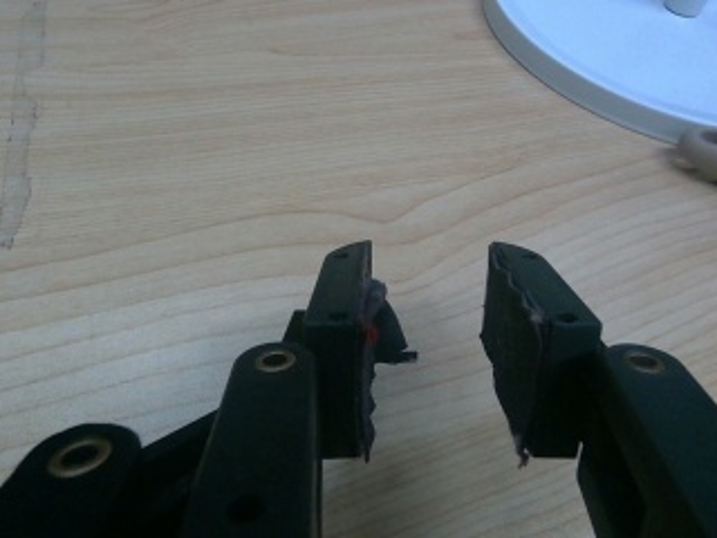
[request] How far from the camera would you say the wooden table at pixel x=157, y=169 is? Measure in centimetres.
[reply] 18.1 cm
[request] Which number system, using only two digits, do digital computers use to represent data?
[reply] The binary system
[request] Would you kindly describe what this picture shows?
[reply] The picture shows the two dark jaws of an open gripper over a pale wood-grain surface, with part of a round white object at the upper right and a strip of worn, translucent material at the left.
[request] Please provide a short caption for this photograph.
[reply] Open black gripper above a wood-grain surface
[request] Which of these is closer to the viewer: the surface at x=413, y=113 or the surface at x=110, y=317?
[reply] the surface at x=110, y=317
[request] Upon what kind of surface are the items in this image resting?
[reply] They are resting on a light-coloured surface with a wood-grain pattern.
